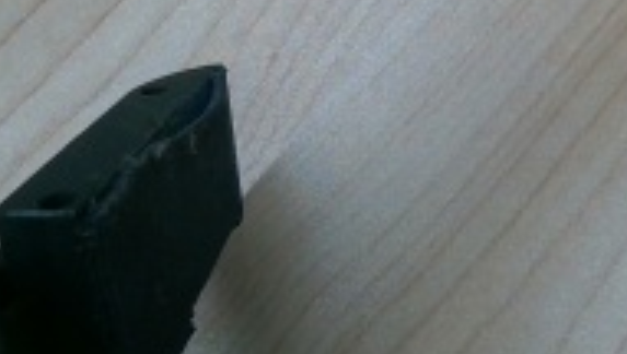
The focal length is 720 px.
Of point 162,136 and point 54,80, is the latter farther from the camera? Answer yes or no.
Yes.
Quick one: depth of point 8,54?
12.4 cm.
Would you say point 195,165 or point 231,67 is farther from the camera?
Point 231,67.
How far away does point 234,286 sit from the point where this was shot?
10.3 cm.
Depth estimate for point 139,77, please.
11.8 cm.
